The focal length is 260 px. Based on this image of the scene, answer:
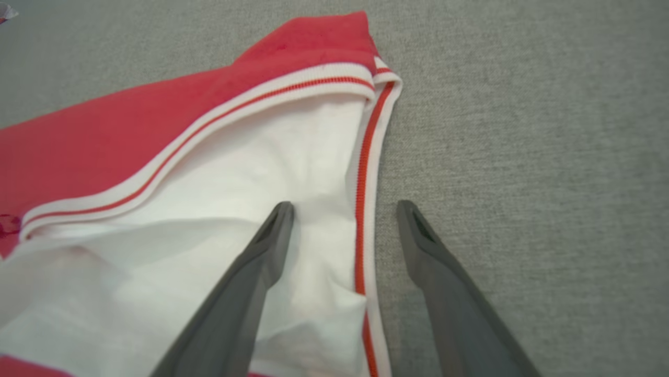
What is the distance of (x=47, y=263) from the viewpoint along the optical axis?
117 mm

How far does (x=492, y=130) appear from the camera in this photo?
102 mm

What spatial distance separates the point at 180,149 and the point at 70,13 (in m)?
0.271

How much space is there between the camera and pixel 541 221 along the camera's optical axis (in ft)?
0.290

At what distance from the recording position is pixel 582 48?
107 mm

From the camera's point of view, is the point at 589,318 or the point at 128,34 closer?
the point at 589,318

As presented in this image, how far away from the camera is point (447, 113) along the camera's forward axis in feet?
0.354

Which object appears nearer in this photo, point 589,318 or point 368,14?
point 589,318

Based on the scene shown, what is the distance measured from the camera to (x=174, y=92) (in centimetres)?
13.7

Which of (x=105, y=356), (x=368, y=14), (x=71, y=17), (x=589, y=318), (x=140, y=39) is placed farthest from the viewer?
(x=71, y=17)

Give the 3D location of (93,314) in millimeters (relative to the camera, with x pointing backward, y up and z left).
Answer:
(-107, -56, 105)

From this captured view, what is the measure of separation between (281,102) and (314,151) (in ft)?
0.072

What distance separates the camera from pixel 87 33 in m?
0.200

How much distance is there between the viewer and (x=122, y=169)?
0.414ft

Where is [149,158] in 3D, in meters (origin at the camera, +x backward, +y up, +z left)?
(-0.124, 0.014, 0.091)

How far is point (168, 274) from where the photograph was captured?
0.106m

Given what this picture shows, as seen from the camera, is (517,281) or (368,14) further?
(368,14)

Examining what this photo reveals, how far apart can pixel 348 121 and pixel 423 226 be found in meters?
0.047

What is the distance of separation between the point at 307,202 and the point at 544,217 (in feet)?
0.278

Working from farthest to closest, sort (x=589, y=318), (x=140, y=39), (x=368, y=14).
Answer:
1. (x=140, y=39)
2. (x=368, y=14)
3. (x=589, y=318)

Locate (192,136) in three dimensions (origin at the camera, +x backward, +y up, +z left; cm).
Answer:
(-10.8, 2.1, 6.0)

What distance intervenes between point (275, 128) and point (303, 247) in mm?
50

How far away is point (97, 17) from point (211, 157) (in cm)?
22.1
